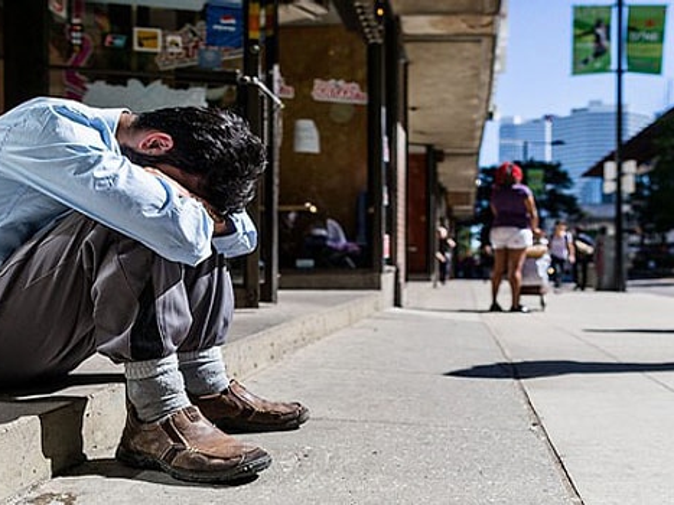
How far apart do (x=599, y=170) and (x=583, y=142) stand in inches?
651

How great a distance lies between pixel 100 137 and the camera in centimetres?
206

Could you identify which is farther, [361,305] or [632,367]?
[361,305]

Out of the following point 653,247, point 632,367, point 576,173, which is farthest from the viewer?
point 576,173

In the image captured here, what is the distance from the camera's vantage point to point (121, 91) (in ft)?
16.7

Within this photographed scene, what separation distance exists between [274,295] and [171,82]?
151 cm

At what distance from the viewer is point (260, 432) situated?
2.66 m

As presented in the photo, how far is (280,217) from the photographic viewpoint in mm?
9461

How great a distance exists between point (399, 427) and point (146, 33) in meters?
3.58

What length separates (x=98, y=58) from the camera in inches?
207

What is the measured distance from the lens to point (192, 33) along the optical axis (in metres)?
5.52

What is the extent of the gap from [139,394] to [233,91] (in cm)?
349

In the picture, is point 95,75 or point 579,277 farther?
point 579,277

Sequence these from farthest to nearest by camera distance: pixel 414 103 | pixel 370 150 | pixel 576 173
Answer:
pixel 576 173 > pixel 414 103 > pixel 370 150

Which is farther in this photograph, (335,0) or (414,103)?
(414,103)

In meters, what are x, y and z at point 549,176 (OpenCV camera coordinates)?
(15.90, -5.68, 64.80)

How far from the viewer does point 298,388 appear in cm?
356

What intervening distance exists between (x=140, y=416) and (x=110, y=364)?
2.51ft

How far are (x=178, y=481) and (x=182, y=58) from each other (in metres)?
3.83

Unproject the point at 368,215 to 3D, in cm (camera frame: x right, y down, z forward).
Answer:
(34, -39, 920)

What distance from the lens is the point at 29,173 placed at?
202 centimetres

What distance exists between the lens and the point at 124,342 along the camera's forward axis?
2.01 metres

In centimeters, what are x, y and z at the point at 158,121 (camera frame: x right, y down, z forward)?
(-44, -32, 217)
